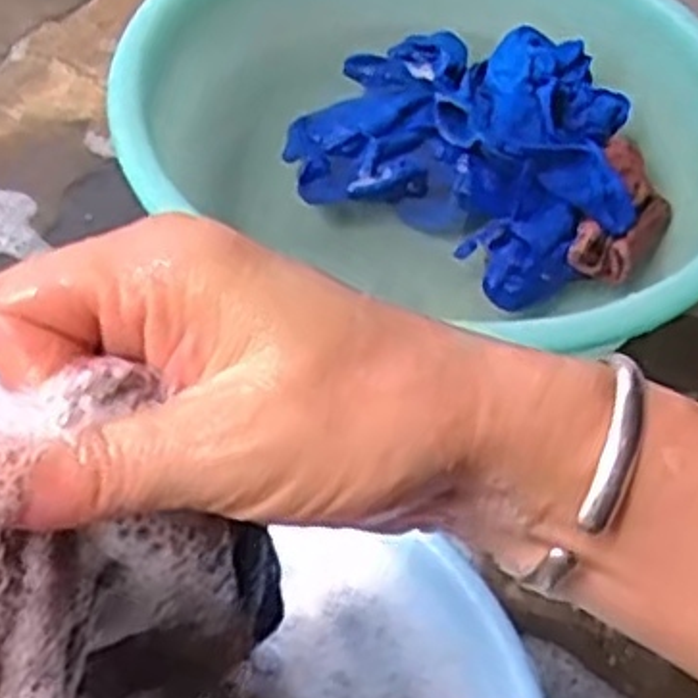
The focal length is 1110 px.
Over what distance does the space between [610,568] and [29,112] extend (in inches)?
22.78

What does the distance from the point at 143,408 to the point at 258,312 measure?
1.21 inches

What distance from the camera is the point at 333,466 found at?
0.233 meters

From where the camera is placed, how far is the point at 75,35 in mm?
778

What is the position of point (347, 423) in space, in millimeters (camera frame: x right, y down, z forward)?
(0, 15, 234)

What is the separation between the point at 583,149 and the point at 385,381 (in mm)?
425

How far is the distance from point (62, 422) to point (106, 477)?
0.014 metres

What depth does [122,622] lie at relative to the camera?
273mm

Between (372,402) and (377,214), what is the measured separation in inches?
17.01

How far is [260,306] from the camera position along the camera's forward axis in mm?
238

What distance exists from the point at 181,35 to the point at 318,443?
1.542 ft

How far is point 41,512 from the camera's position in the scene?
0.223 meters

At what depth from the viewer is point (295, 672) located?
18.00 inches

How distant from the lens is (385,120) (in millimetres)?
675

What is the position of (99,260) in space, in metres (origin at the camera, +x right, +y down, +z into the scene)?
(-0.052, -0.019, 0.237)

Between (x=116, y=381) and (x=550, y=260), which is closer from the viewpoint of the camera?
(x=116, y=381)

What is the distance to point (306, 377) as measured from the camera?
0.764 feet

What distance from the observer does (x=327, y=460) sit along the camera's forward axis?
23.3 centimetres

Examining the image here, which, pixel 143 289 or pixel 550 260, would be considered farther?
pixel 550 260

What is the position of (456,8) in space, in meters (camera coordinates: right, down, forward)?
(0.072, -0.229, 0.728)
